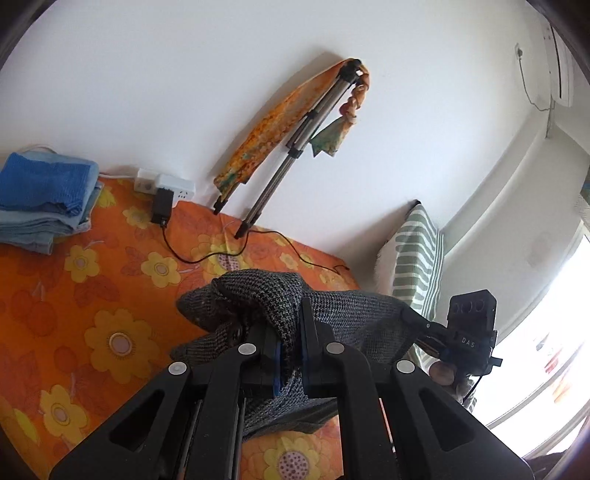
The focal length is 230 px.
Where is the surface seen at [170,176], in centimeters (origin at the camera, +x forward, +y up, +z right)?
(40.9, 14.2, -25.4)

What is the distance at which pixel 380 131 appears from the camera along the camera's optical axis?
561 mm

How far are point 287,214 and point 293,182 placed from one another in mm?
108

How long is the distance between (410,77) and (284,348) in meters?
0.716

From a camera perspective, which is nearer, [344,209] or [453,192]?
[344,209]

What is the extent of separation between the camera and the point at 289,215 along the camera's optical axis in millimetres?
679

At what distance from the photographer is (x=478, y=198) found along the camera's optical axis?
1008 millimetres

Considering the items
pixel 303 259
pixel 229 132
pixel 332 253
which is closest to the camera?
pixel 229 132

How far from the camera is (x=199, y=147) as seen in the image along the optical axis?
0.439 metres

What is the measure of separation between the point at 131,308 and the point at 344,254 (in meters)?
0.815

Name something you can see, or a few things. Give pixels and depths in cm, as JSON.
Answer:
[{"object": "grey houndstooth pants", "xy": [280, 295], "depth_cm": 10.0}]

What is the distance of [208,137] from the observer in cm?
43.1

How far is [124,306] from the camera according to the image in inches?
9.52

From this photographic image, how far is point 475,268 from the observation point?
1.166m

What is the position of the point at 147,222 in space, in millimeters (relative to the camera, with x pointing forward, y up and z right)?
(380, 43, -286)

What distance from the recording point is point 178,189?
0.418 m

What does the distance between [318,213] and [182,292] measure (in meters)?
0.497

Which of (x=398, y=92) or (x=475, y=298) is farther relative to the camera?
(x=398, y=92)
